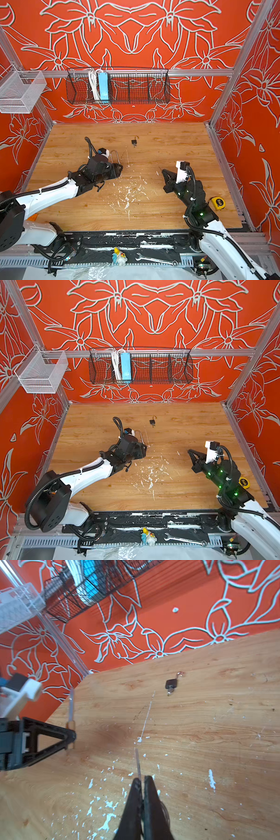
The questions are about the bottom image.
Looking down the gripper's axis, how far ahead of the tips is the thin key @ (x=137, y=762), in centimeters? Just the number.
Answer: 16.3
